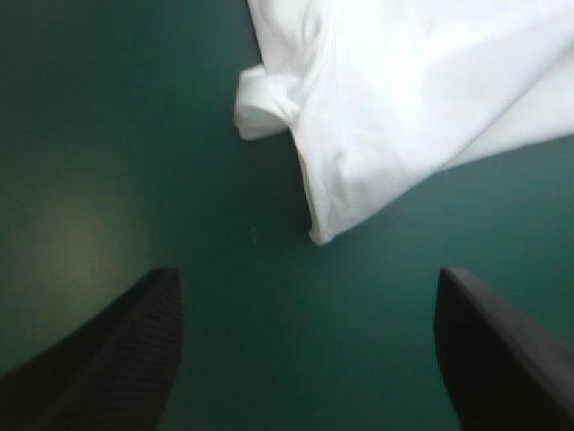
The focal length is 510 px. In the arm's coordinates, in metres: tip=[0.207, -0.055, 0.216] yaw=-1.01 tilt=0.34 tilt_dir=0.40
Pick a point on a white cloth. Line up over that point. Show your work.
White cloth: at (416, 62)
Going straight down, the gripper lands at: (296, 227)
Offset right in the image ≈ 0.058 m
Offset up in the image ≈ 0.077 m
Image right, in the arm's axes = (cos(yaw), sin(yaw)) = (cos(-1.01), sin(-1.01)) = (0.532, -0.847)
Image up, in the arm's axes = (-sin(yaw), cos(yaw)) = (0.847, 0.532)
Move = offset right * image right + offset up * image up = 0.058 * (0.532, -0.847) + 0.077 * (0.847, 0.532) = (0.096, -0.008) m
Goal = tip + move = (0.207, -0.055) + (0.096, -0.008) = (0.303, -0.063) m
Length of the move = sqrt(0.096^2 + (-0.008)^2) = 0.096 m
Already lined up (within 0.02 m)? 0.096 >= 0.02, so no
